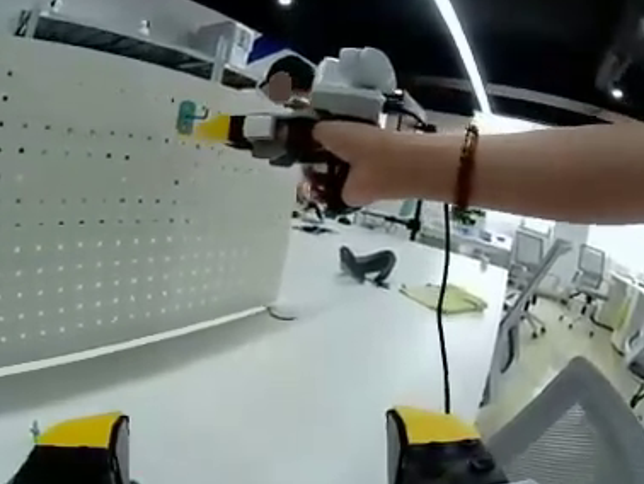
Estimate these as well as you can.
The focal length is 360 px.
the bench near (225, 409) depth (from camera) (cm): 36.3
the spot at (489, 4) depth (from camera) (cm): 261.8
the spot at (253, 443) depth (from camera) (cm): 32.0
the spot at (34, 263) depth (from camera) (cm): 29.0
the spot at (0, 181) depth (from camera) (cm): 23.9
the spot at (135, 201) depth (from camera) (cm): 38.6
